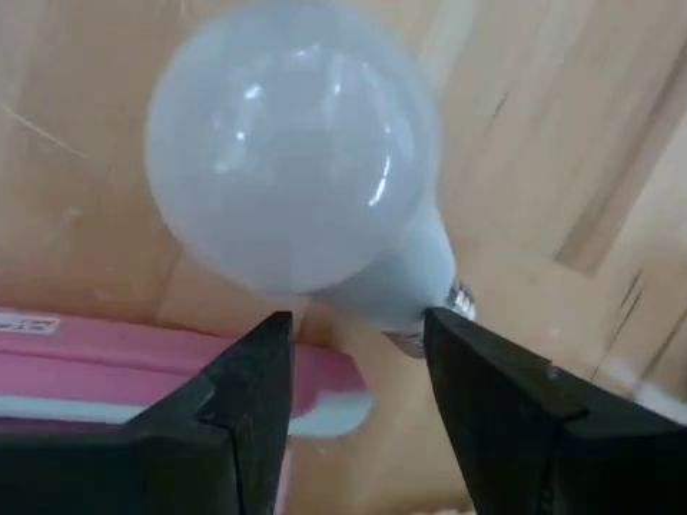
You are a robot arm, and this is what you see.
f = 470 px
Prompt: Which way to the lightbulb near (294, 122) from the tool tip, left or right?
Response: Looks like left.

